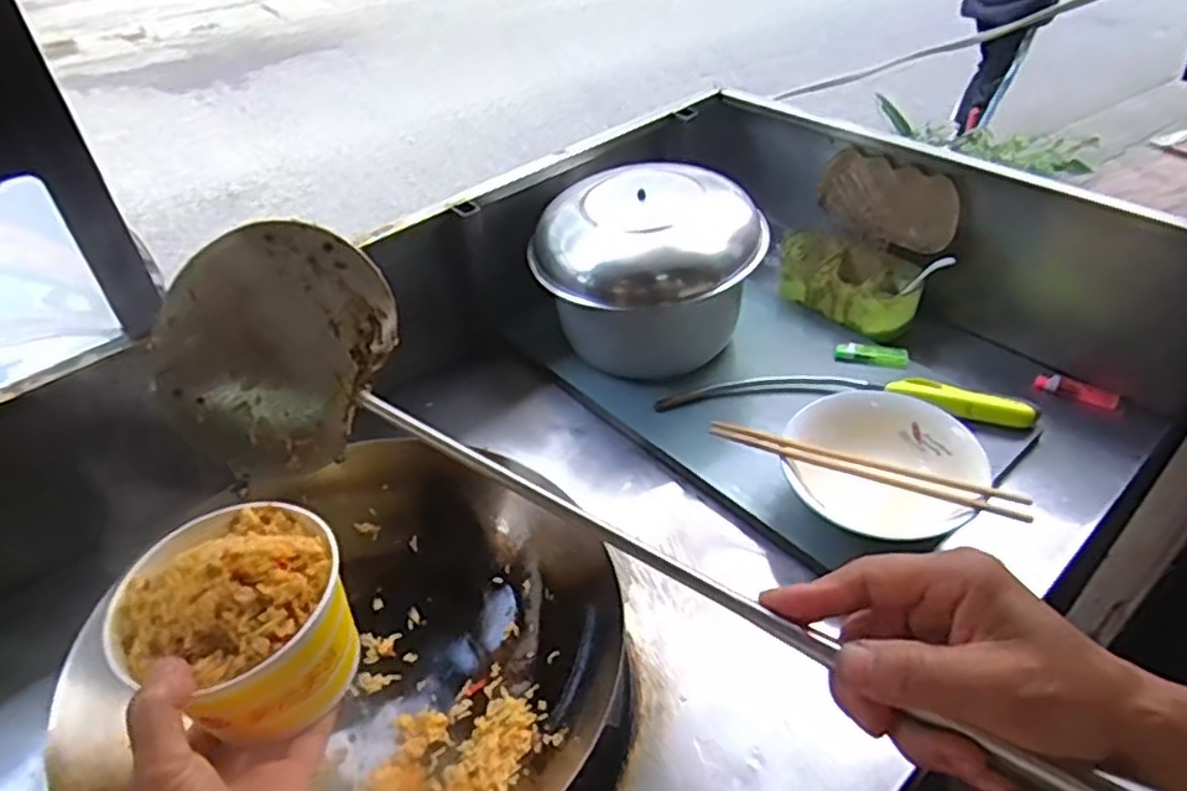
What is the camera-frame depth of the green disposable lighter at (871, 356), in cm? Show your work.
Edges: (834, 349), (909, 360)
True span across the view ≈ 8.5 cm
Span in pixels = √((909 - 834)² + (360 - 349)²) = 76 px
Focal length ≈ 760 px
Depth = focal length × true span / span in pixels = 760 × 8.5 / 76 = 85.0 cm
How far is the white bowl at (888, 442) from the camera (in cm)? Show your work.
Edges: (781, 467), (991, 467)
True span across the view ≈ 19.8 cm
Span in pixels = 991 - 781 = 210 px
Depth = focal length × true span / span in pixels = 760 × 19.8 / 210 = 71.7 cm
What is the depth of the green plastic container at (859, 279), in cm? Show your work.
Edges: (779, 255), (917, 310)
True span across the view ≈ 17.9 cm
Span in pixels = √((917 - 779)² + (310 - 255)²) = 149 px
Depth = focal length × true span / span in pixels = 760 × 17.9 / 149 = 91.3 cm
